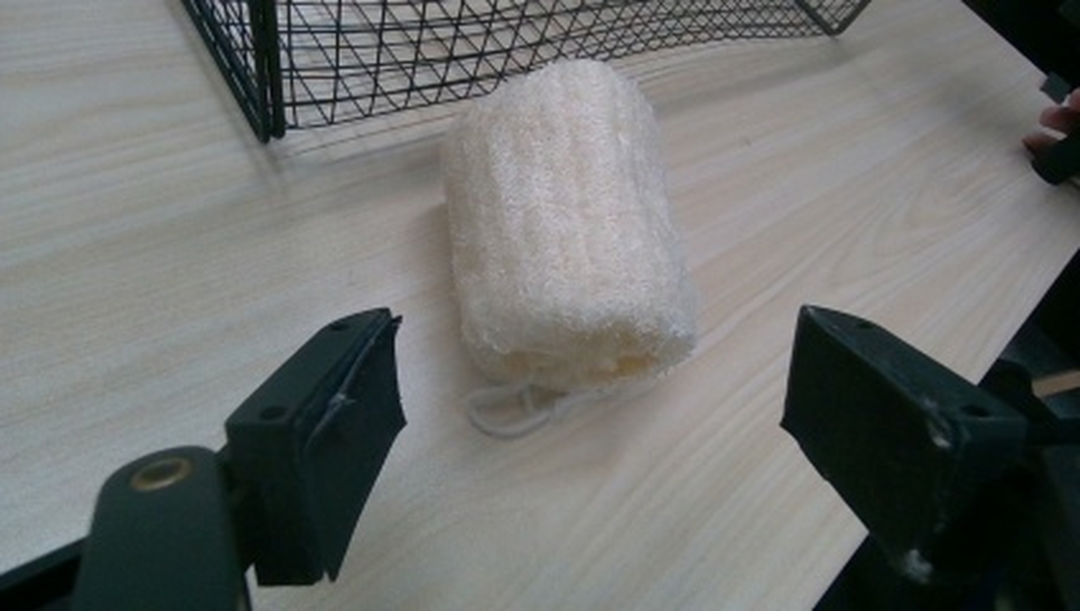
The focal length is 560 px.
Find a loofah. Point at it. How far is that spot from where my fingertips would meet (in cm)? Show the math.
Where the fingertips would meet: at (587, 342), depth ≈ 11.4 cm
Loofah: at (569, 230), depth ≈ 13.0 cm
Ahead = object depth − fingertip depth = 13.0 − 11.4 = 1.6 cm
Right of the fingertips ≈ -0.3 cm
Down from the fingertips ≈ -2.5 cm
Distance = √(ahead² + right² + down²) = √(1.6² + (-0.3)² + (-2.5)²) = 3.0 cm
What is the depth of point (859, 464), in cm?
8.0
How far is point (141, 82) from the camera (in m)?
0.176
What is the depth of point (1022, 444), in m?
0.064
